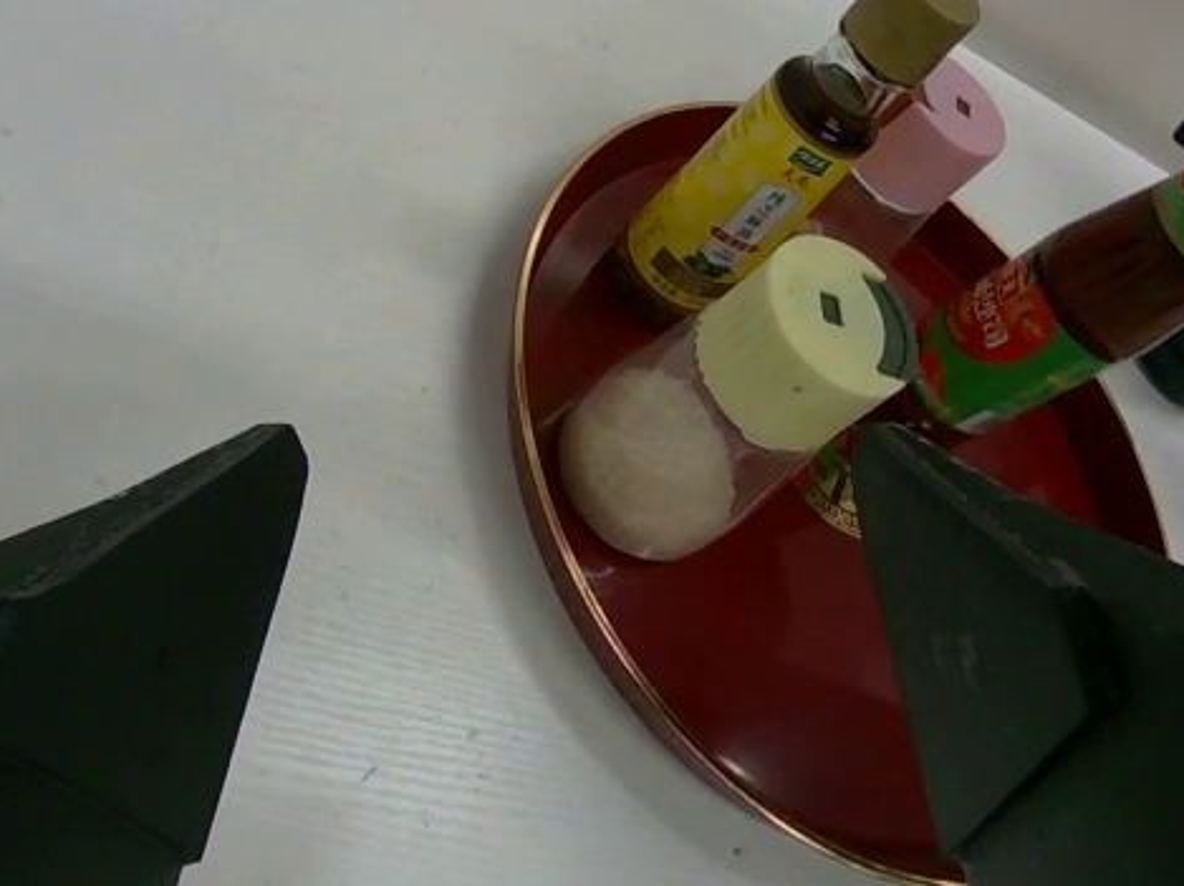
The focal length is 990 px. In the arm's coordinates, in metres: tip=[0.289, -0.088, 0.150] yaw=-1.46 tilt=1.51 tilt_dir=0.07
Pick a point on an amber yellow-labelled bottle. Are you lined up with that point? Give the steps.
Amber yellow-labelled bottle: at (793, 140)
Spot straight below the gripper: (313, 681)
Gap right in the image ~ 0.087 m
Gap up in the image ~ 0.139 m
Image right, in the arm's axes = (cos(yaw), sin(yaw)) = (cos(-1.46), sin(-1.46)) = (0.111, -0.994)
Image up, in the arm's axes = (-sin(yaw), cos(yaw)) = (0.994, 0.111)
Move = gap right * image right + gap up * image up = 0.087 * (0.111, -0.994) + 0.139 * (0.994, 0.111) = (0.148, -0.071) m
Target = tip + move = (0.289, -0.088) + (0.148, -0.071) = (0.437, -0.159) m
Distance to move = sqrt(0.148**2 + (-0.071)**2) = 0.164 m
Lined up (within 0.02 m)? 0.164 >= 0.02, so no
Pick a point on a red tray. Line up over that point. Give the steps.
Red tray: at (743, 649)
Spot straight below the gripper: (313, 681)
Gap right in the image ~ 0.131 m
Gap up in the image ~ 0.025 m
Image right, in the arm's axes = (cos(yaw), sin(yaw)) = (cos(-1.46), sin(-1.46)) = (0.111, -0.994)
Image up, in the arm's axes = (-sin(yaw), cos(yaw)) = (0.994, 0.111)
Move = gap right * image right + gap up * image up = 0.131 * (0.111, -0.994) + 0.025 * (0.994, 0.111) = (0.039, -0.127) m
Target = tip + move = (0.289, -0.088) + (0.039, -0.127) = (0.328, -0.215) m
Distance to move = sqrt(0.039**2 + (-0.127)**2) = 0.133 m
Lined up before the move (within 0.02 m)? 0.133 >= 0.02, so no
